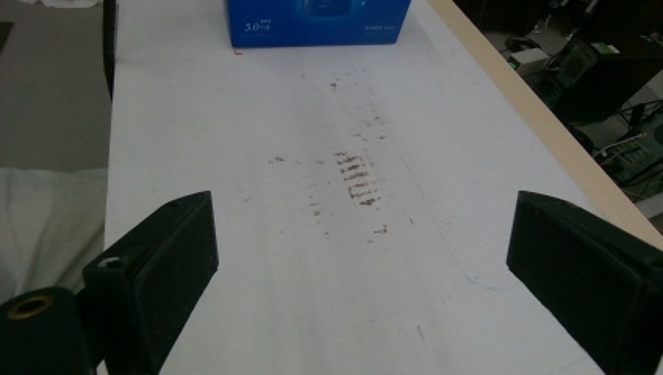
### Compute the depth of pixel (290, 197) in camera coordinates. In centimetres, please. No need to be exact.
34 cm.

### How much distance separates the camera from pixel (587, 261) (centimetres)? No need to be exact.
7 cm.

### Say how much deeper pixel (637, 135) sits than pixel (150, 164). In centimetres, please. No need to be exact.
92 cm.

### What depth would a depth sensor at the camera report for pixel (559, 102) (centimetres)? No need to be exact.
140 cm.

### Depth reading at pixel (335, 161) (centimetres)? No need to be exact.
37 cm.

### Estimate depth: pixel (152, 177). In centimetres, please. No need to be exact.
33 cm.

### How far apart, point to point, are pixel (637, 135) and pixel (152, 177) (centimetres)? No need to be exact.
162 cm.

